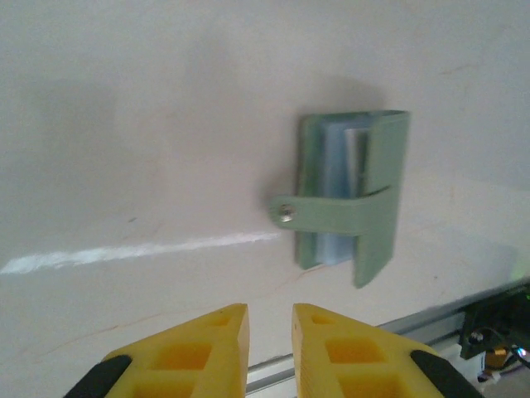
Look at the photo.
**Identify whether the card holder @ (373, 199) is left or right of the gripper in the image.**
right

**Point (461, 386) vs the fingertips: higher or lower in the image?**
lower

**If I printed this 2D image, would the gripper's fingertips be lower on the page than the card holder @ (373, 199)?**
yes

